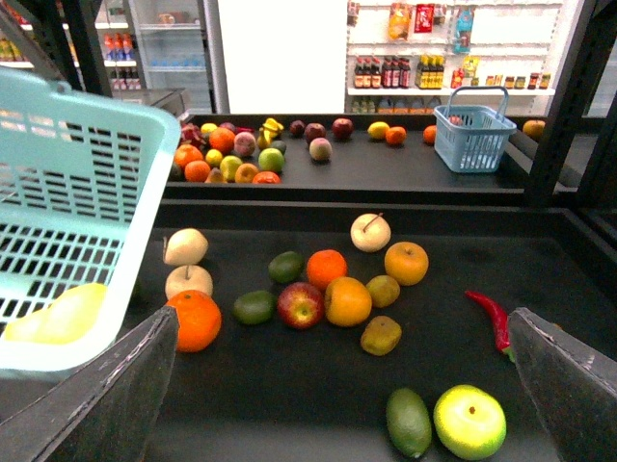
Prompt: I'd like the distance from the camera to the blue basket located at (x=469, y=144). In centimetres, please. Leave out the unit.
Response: 132.3

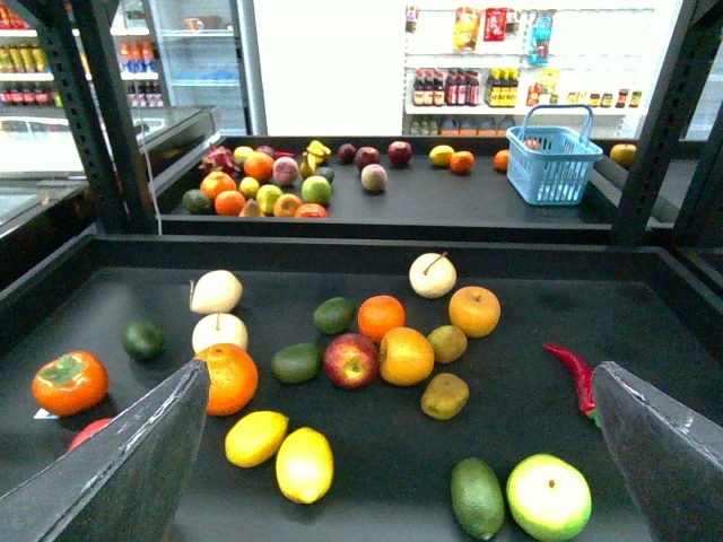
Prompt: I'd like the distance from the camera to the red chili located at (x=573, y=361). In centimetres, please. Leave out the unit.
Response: 69.3

